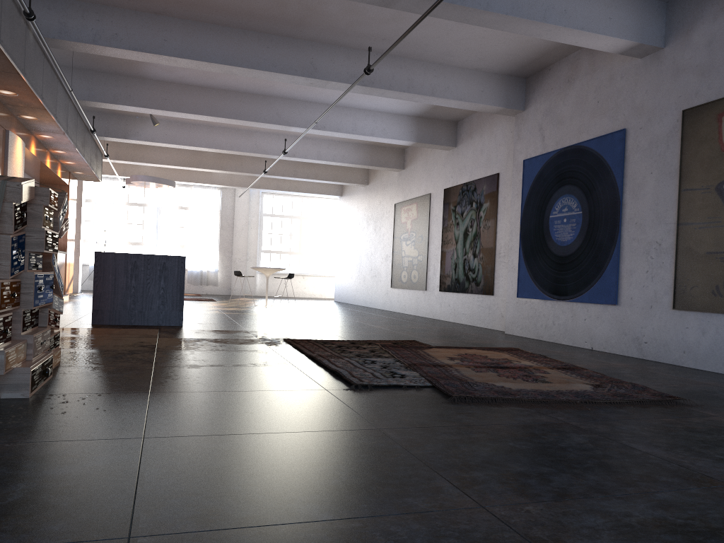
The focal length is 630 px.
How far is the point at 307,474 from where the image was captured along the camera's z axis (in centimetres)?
236

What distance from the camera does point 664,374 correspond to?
579 cm

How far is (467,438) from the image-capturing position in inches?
119

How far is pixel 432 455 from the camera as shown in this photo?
8.87 ft

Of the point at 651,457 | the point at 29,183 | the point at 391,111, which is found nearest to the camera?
the point at 651,457

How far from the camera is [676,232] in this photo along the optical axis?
21.8 ft

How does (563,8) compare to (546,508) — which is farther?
(563,8)

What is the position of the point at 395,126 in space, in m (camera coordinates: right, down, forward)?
(0.13, -3.04, 12.03)

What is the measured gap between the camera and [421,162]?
1420 cm

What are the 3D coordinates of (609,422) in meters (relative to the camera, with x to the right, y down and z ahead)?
(1.25, 0.78, 3.55)

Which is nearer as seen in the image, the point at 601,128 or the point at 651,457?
the point at 651,457

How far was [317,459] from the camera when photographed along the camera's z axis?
2573 mm

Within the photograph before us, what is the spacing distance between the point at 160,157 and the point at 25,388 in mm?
13689

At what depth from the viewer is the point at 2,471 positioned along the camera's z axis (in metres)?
2.25

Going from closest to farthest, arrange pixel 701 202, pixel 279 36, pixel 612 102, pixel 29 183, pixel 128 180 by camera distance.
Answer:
pixel 29 183 → pixel 701 202 → pixel 612 102 → pixel 279 36 → pixel 128 180

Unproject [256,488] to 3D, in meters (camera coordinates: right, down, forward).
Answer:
(-0.46, 0.71, 2.19)

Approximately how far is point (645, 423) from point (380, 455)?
5.77 ft

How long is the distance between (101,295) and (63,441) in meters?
6.11

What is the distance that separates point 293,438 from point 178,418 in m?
0.69

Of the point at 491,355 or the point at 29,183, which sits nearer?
the point at 29,183

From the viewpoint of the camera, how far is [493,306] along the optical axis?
10773 millimetres

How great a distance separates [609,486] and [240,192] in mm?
21014

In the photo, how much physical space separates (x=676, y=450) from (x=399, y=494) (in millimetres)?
1566
